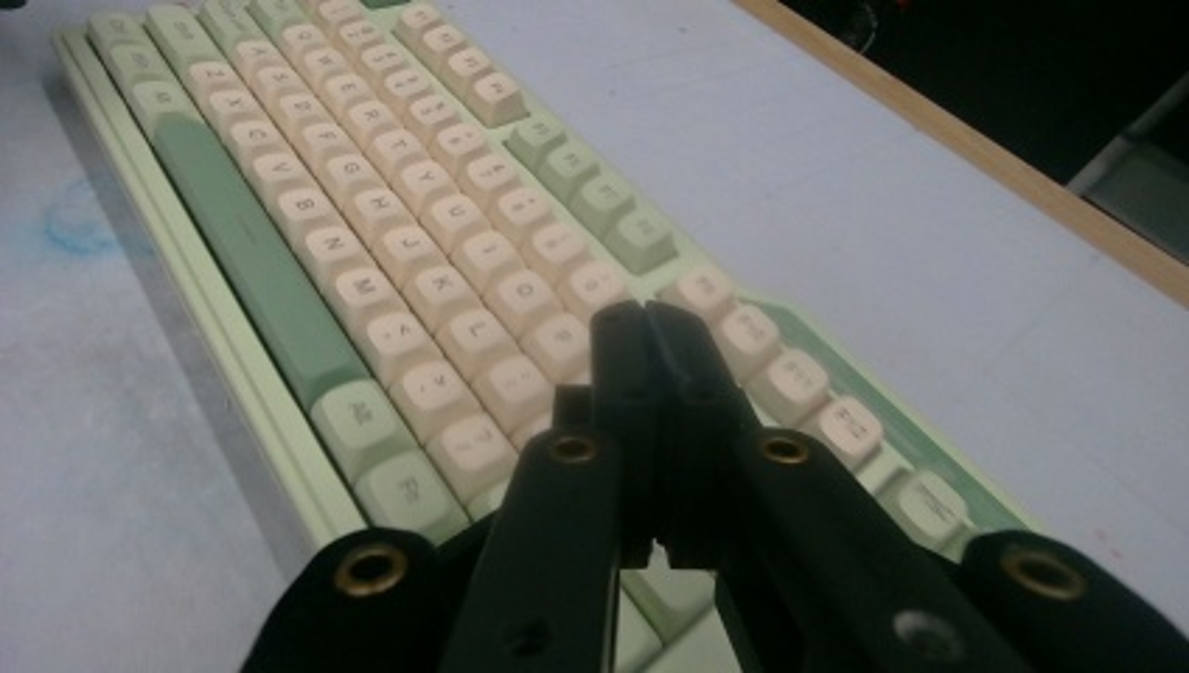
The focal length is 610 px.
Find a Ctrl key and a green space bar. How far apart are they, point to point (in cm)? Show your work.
Ctrl key: pixel (408, 497), depth ≈ 13.5 cm
Green space bar: pixel (315, 357), depth ≈ 15.2 cm
Difference across the image ≈ 4.2 cm
Depth difference = 15.2 - 13.5 = 1.7 cm
Total distance = √(difference across the image² + depth difference²) = √(4.2² + 1.7²) = 4.5 cm
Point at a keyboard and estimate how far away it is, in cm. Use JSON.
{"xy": [402, 231], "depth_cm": 18.3}
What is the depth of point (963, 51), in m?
1.520
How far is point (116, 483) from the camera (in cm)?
15.0
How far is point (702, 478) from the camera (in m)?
0.078
